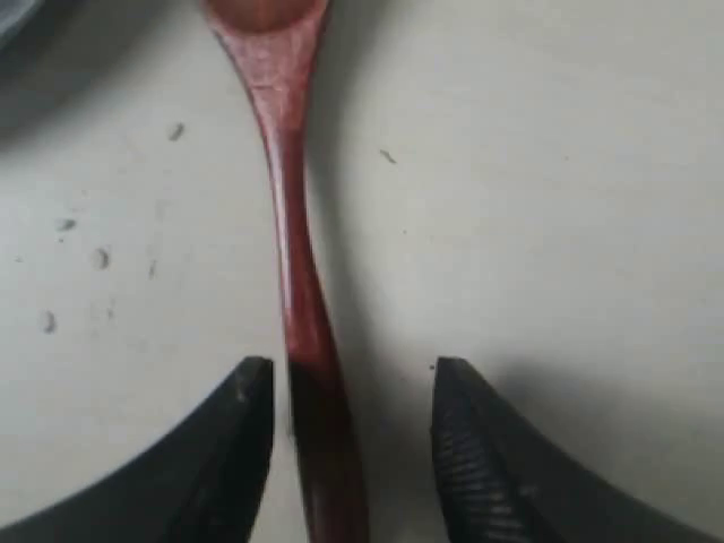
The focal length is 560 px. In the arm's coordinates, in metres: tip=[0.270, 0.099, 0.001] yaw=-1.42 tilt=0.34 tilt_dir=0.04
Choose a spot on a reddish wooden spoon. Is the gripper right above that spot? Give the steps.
Reddish wooden spoon: at (269, 36)
Spot straight below the gripper: (357, 392)
Offset right in the image ~ -0.021 m
Offset up in the image ~ 0.079 m
Image right, in the arm's axes = (cos(yaw), sin(yaw)) = (cos(-1.42), sin(-1.42)) = (0.150, -0.989)
Image up, in the arm's axes = (-sin(yaw), cos(yaw)) = (0.989, 0.150)
Move = offset right * image right + offset up * image up = -0.021 * (0.150, -0.989) + 0.079 * (0.989, 0.150) = (0.075, 0.033) m
Goal = tip + move = (0.270, 0.099) + (0.075, 0.033) = (0.345, 0.132) m
Length of the move = sqrt(0.075**2 + 0.033**2) = 0.082 m
Lined up (within 0.02 m)? 0.082 >= 0.02, so no
